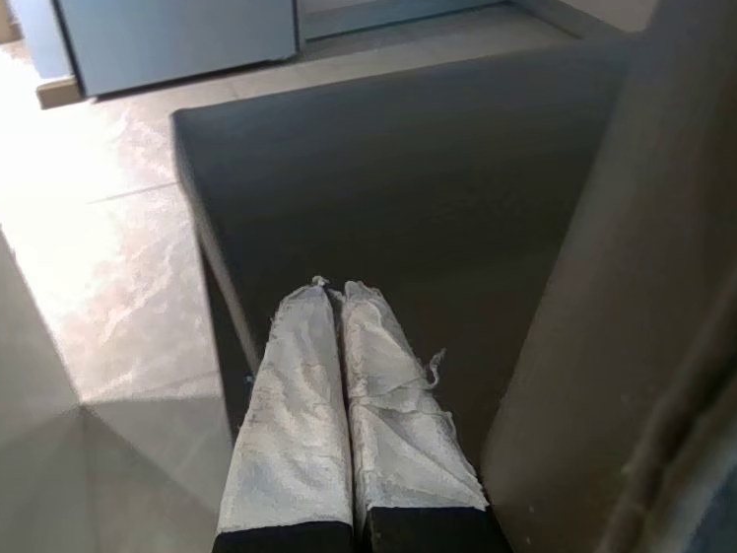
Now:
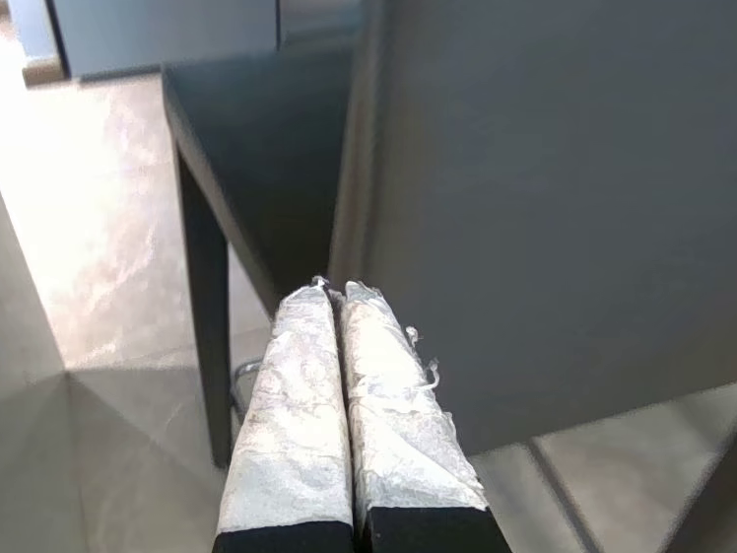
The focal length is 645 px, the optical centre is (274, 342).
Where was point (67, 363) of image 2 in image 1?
[83, 396]
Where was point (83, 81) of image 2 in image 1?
[98, 99]
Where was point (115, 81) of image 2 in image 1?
[132, 97]
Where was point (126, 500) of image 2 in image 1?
[146, 546]
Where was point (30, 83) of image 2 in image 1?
[45, 104]
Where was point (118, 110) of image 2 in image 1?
[134, 127]
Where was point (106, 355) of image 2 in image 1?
[124, 385]
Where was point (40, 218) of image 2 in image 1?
[55, 242]
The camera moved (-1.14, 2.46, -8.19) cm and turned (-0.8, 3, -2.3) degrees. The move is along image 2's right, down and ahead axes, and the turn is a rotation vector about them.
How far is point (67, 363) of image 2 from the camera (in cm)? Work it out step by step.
Match in image 1: (83, 396)
Lens distortion: small
Corrected for the turn = (83, 396) rotated by (0.8, -3, 2.3) degrees = (44, 379)
Parallax in x = 44 - 67 = -23 px
Pixels from centre = 44 - 274 = -230 px
Depth = (focal length * move right - pixels from centre * move ahead) / parallax = (645 * (-1.14) - (-230) * (-8.19)) / (-23) = (-735.3 - 1883.7) / (-23) = -2619 / (-23) = 113.9 cm
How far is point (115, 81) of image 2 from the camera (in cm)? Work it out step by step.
Match in image 1: (132, 97)
Lens distortion: small
Corrected for the turn = (132, 97) rotated by (0.8, -3, 2.3) degrees = (106, 77)
Parallax in x = 106 - 115 = -9 px, too small to triangulate
Depth ≈ 194.2 cm
